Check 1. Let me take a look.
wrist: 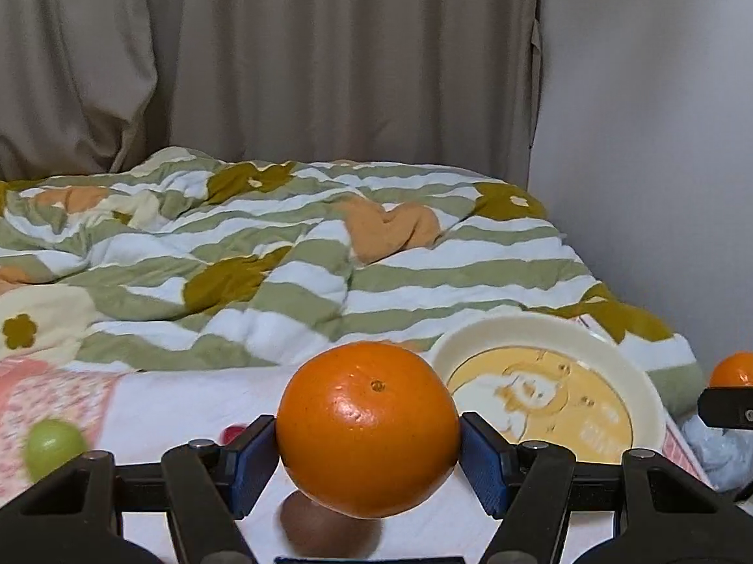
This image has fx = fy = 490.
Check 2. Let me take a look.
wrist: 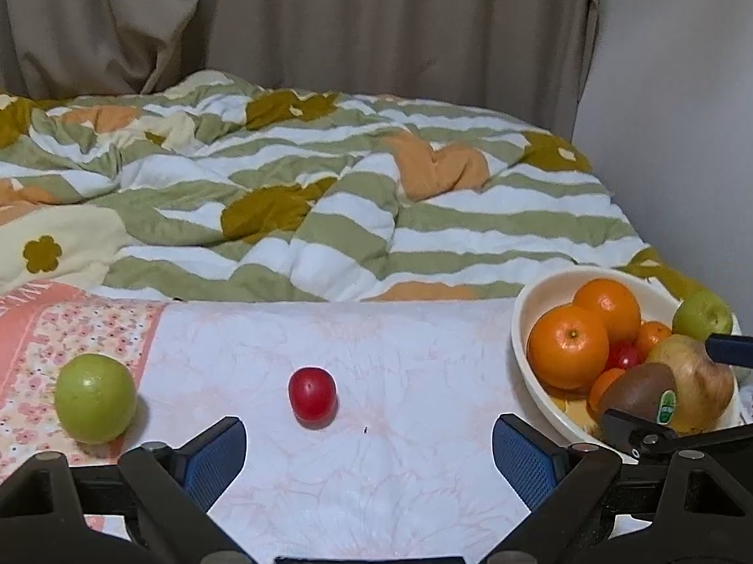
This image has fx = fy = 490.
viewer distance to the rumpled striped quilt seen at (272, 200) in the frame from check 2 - 76 centimetres.
